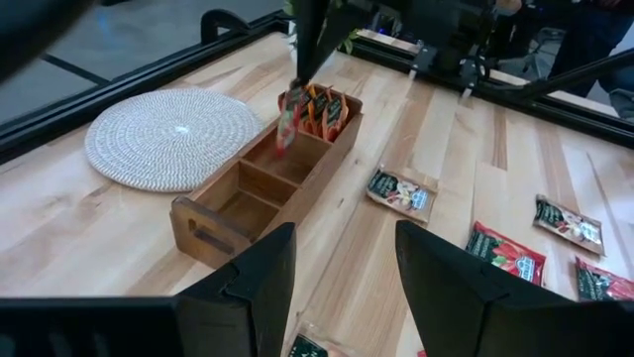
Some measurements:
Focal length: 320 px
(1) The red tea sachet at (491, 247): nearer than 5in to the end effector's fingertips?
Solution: no
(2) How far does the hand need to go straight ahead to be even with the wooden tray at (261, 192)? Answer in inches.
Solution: 7.8in
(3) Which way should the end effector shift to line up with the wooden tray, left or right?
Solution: left
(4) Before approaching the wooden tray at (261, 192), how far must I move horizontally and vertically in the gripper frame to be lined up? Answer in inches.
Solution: left by 2.7in; down by 2.5in
